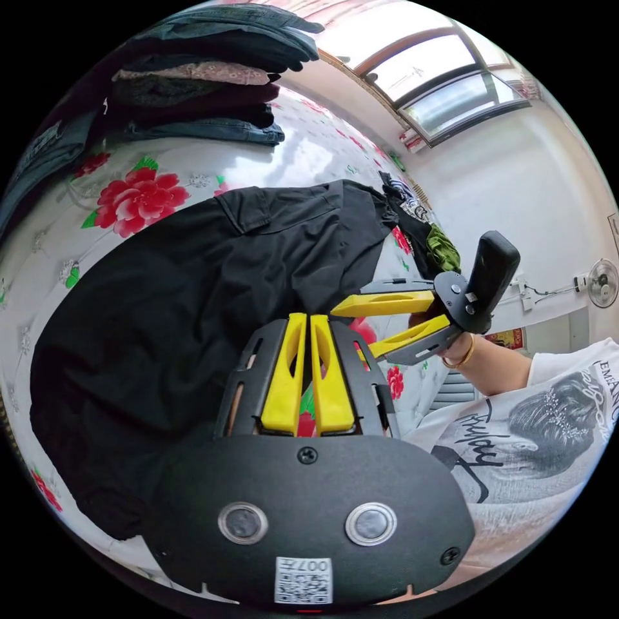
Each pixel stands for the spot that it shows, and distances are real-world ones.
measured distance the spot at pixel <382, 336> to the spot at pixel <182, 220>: 43.7 centimetres
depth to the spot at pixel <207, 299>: 20.3 centimetres
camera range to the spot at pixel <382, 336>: 39.8 centimetres
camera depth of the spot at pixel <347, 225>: 42.8 centimetres
